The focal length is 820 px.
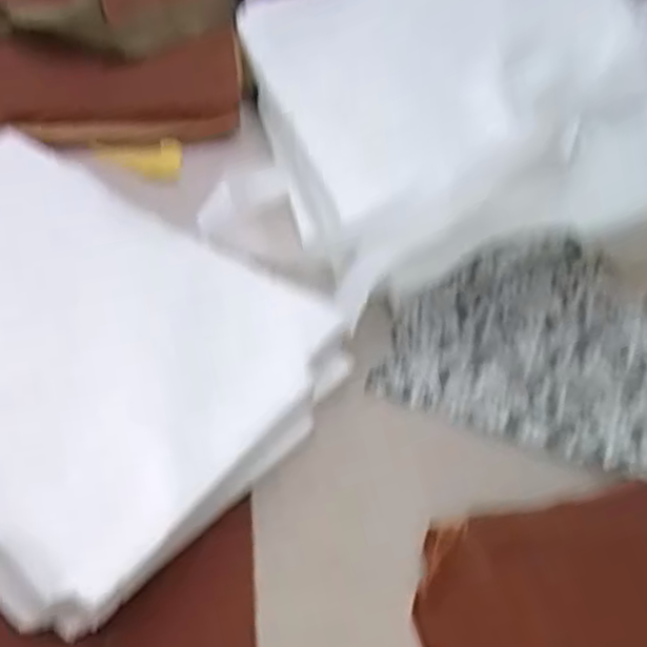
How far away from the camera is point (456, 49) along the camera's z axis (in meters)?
0.498

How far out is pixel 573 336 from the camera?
0.451 metres

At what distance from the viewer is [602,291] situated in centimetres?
47.4

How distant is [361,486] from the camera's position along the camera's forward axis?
37.1cm

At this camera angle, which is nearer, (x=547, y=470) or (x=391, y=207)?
(x=547, y=470)

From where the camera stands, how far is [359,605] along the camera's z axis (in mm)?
328

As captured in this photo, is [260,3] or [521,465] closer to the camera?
[521,465]

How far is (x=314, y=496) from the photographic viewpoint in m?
0.365

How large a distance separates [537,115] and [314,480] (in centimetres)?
22.3

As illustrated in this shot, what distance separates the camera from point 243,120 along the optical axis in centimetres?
55.0

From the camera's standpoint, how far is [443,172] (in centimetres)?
43.7

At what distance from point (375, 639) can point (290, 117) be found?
1.082ft

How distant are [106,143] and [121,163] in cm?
1.9

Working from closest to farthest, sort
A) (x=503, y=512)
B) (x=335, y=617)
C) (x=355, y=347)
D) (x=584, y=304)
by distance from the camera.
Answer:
(x=335, y=617) < (x=503, y=512) < (x=355, y=347) < (x=584, y=304)

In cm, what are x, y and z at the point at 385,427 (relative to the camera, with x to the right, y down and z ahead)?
(3.0, 5.1, 39.9)

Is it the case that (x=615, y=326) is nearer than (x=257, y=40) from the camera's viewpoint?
Yes

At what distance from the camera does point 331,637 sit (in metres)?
0.317

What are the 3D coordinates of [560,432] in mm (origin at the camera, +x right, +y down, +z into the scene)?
(111, 53, 400)

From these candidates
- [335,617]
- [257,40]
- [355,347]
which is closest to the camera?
[335,617]

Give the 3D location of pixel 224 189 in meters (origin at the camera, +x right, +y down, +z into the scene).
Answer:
(-0.061, -0.079, 0.505)

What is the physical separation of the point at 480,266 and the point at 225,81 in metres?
0.217

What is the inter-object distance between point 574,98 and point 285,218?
162 millimetres

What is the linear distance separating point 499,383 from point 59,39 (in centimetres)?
36.7
